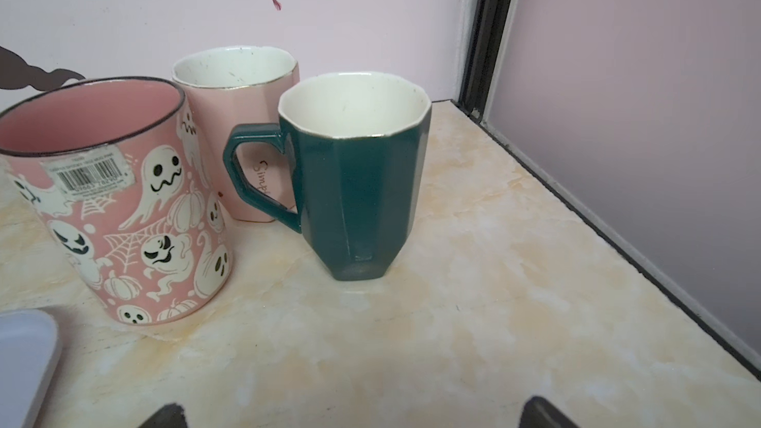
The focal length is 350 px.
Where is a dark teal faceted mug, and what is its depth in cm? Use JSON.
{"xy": [354, 153], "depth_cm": 17.8}
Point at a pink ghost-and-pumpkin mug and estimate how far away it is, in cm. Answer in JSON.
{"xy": [93, 147], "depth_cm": 15.2}
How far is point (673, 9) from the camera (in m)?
0.273
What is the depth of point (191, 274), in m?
0.213
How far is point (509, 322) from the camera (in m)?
0.225
